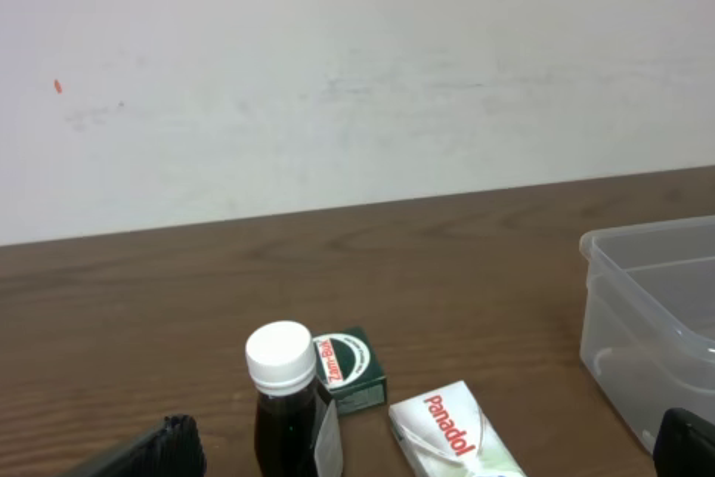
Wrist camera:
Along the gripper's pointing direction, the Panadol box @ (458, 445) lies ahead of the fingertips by 11.9cm.
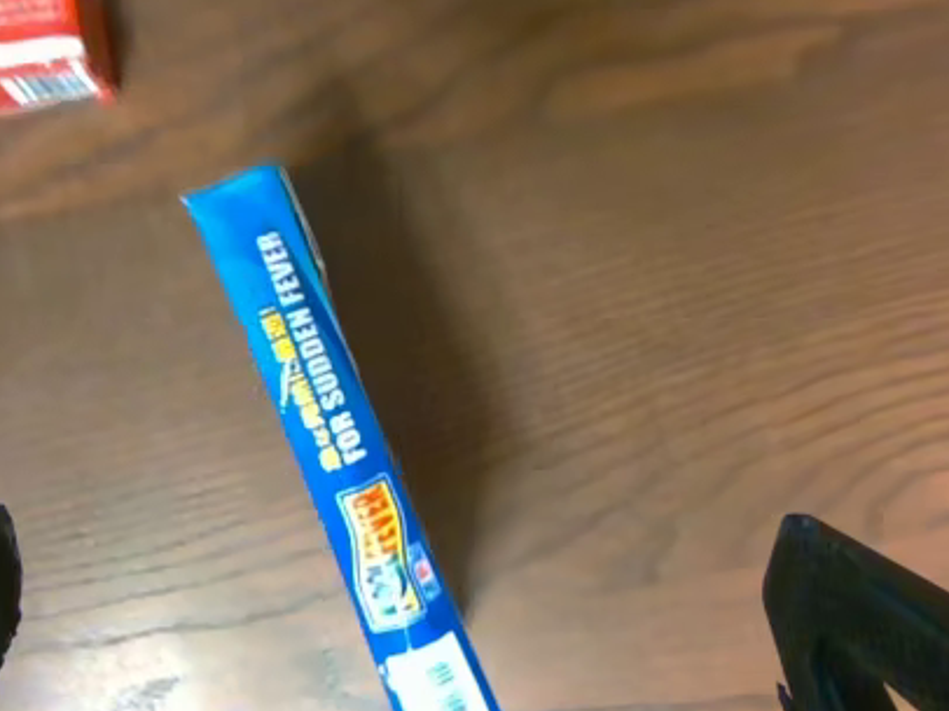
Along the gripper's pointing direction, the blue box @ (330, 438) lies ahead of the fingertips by 8.1cm.
